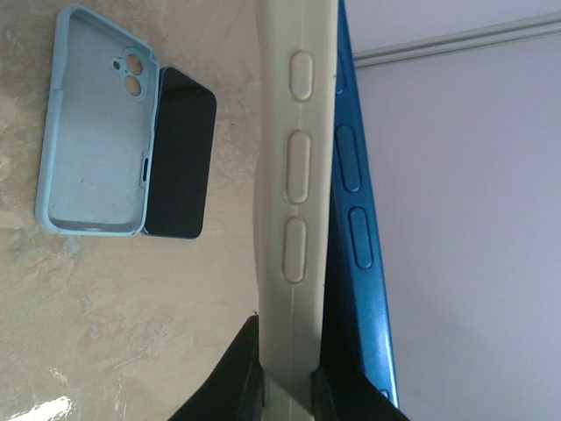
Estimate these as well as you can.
Is the point at (44, 292) located more distant from the camera compared to the point at (344, 234)?
yes
distance the point at (428, 351) and the point at (252, 61)
Measure in mm. Roughly is fine.
It's about 658 mm.
Does the point at (74, 274) sit beyond the 330 mm mark from the camera?
no
Which has the larger depth value, the point at (165, 14) or the point at (428, 351)?
The farther one is the point at (428, 351).
